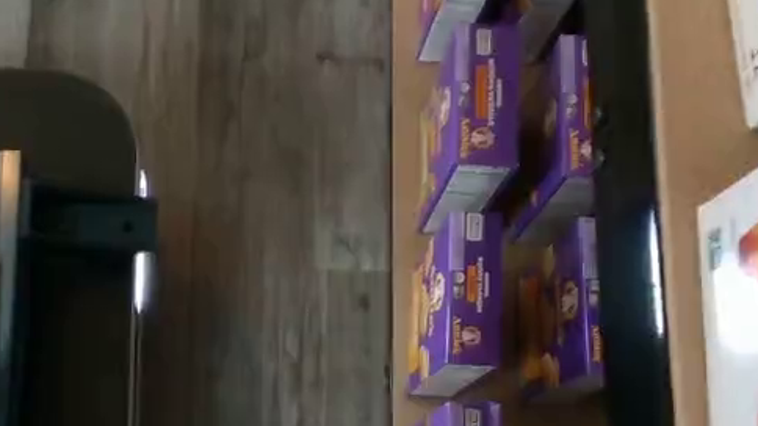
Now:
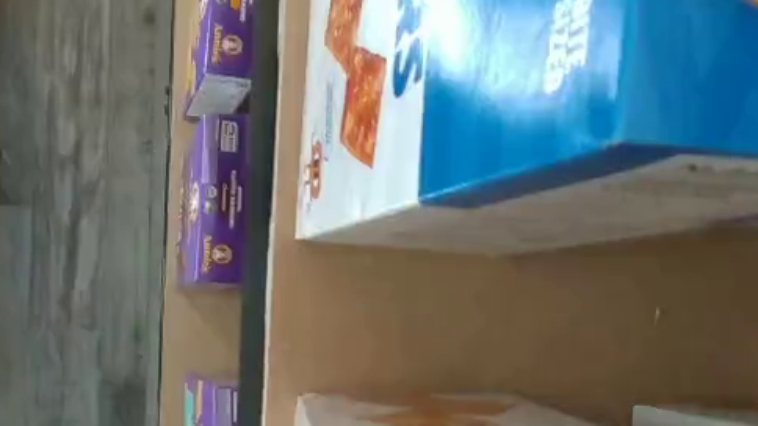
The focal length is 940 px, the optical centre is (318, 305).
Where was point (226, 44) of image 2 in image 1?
[465, 336]
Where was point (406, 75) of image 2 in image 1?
out of view
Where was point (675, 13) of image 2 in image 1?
out of view
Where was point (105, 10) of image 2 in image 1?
[324, 298]
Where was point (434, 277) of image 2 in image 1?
out of view
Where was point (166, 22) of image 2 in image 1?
[380, 305]
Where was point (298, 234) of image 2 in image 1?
out of view
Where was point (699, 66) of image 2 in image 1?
out of view
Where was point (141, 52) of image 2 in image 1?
[357, 334]
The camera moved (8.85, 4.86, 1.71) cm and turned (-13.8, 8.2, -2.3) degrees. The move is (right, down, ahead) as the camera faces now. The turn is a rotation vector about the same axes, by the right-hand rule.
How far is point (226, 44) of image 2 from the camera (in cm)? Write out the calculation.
Match in image 1: (465, 336)
Lens distortion: small
Without the rotation = (465, 336) rotated by (13.8, -8.2, 2.3) degrees = (334, 111)
Disparity in x = 334 - 226 = 108 px
Pixels from centre = 334 - 318 = 16 px
Depth = (focal length * move right - pixels from centre * move ahead) / disparity = (940 * 8.85 - 16 * 1.71) / 108 = (8319 - 27.36) / 108 = 8291.64 / 108 = 76.8 cm
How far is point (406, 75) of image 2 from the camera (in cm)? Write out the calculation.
Match in image 1: out of view, so can't triangulate
Depth: about 20.7 cm
